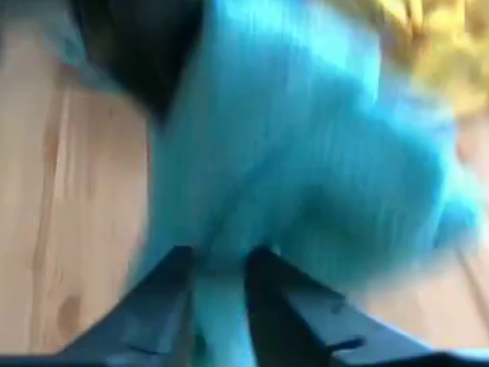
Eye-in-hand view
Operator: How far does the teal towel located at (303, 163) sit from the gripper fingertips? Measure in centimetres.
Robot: It's 3.1 cm.
